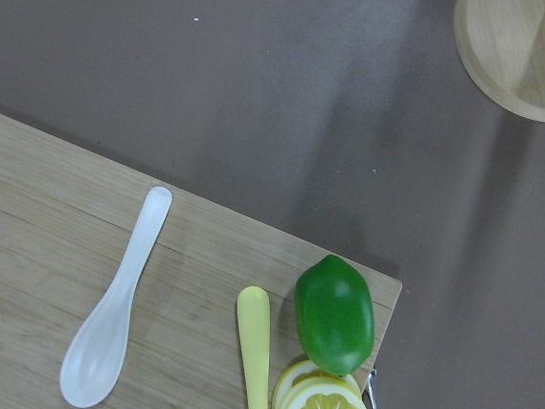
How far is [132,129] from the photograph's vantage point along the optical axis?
335 millimetres

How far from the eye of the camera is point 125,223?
310 millimetres

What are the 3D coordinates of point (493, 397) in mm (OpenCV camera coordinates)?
(158, 138, 320)

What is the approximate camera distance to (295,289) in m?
0.281

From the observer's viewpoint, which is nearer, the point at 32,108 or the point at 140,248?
the point at 140,248

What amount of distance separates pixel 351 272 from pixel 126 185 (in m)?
0.167

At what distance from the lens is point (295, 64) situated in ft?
1.132

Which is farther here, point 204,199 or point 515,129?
point 515,129

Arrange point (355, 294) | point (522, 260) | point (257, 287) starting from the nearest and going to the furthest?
point (355, 294)
point (257, 287)
point (522, 260)

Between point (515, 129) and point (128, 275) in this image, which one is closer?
point (128, 275)

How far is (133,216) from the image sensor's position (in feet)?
1.020

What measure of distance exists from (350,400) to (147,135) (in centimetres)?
23.5

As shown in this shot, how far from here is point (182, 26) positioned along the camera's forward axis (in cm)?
34.6

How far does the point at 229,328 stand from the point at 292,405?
0.064 metres

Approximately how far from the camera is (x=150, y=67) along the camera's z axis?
0.341 metres

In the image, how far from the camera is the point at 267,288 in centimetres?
30.8

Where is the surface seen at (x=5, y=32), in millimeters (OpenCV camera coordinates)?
(-211, -136, 341)

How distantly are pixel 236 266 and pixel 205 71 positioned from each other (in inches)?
6.03

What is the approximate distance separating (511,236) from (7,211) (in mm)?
367

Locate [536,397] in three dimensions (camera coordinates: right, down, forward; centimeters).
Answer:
(18.9, 13.8, 32.1)

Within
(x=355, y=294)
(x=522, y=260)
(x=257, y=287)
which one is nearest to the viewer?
(x=355, y=294)

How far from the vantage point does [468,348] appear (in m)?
0.324

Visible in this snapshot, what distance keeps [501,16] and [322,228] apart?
215 mm
